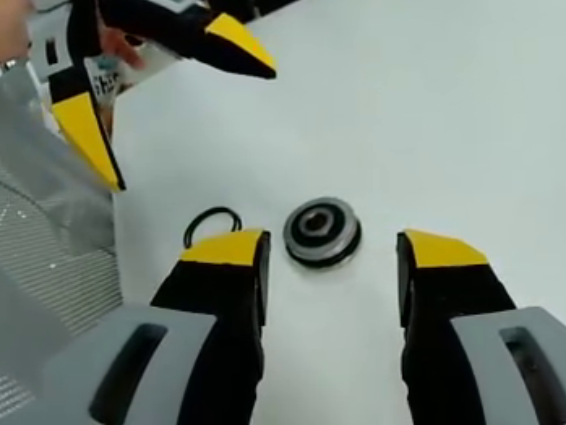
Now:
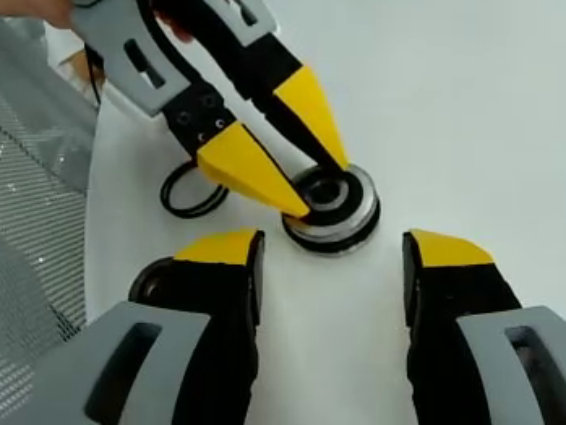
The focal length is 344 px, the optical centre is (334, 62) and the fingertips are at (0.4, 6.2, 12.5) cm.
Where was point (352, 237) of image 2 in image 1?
[341, 253]
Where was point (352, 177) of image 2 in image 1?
[336, 208]
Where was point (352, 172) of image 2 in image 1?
[335, 204]
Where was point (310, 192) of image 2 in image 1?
[302, 221]
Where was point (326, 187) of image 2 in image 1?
[315, 218]
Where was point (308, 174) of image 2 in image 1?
[300, 209]
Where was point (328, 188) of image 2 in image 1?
[317, 219]
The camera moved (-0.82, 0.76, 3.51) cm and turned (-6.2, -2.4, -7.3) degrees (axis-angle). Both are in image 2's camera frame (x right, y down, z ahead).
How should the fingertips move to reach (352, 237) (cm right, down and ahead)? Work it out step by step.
In image 1: (341, 253)
Lens distortion: too large to triangulate
Estimated depth ~ 12.4 cm
Right of the camera ~ 0.7 cm
Down from the camera ~ 6.9 cm
Offset = (right, down, depth) - fingertips = (0.7, 6.9, 12.4) - (0.4, 6.2, 12.5) = (0.3, 0.7, -0.1) cm
Is that point where the fingertips would close? yes
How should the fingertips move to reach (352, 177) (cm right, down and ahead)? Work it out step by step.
In image 1: (336, 208)
Lens distortion: too large to triangulate
Estimated depth ~ 14.1 cm
Right of the camera ~ 0.8 cm
Down from the camera ~ 4.9 cm
Offset = (right, down, depth) - fingertips = (0.8, 4.9, 14.1) - (0.4, 6.2, 12.5) = (0.4, -1.3, 1.6) cm
Is that point where the fingertips would close? no
